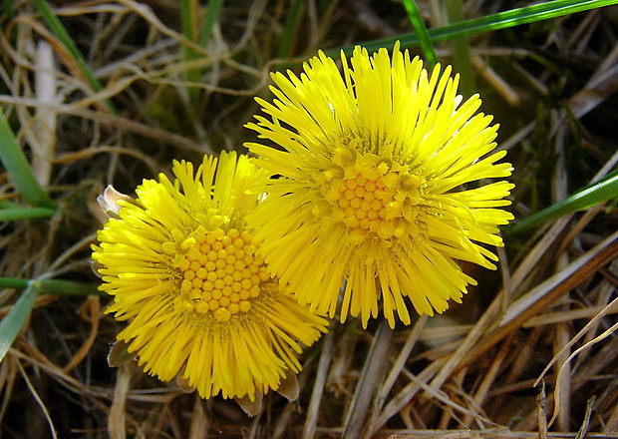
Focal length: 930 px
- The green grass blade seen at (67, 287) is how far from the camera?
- approx. 113 mm
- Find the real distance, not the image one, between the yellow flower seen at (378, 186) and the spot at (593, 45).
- approx. 52 mm
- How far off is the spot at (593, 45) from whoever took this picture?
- approx. 127 mm
